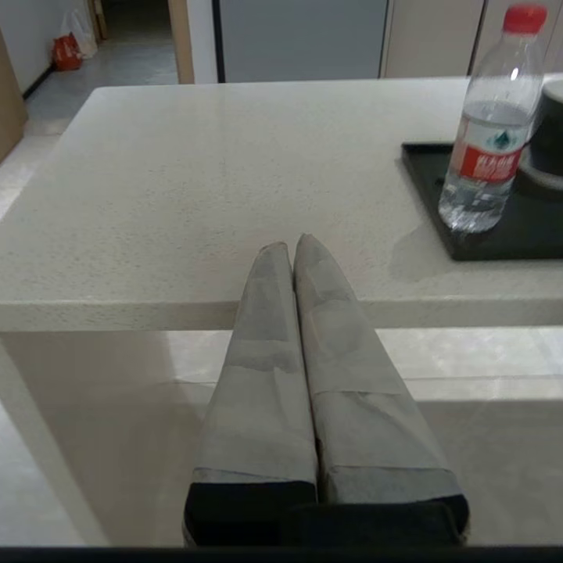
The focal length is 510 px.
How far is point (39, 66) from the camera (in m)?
3.704
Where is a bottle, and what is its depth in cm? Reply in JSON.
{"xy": [485, 149], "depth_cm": 48.4}
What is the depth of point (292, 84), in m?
0.930
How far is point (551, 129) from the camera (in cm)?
59.0
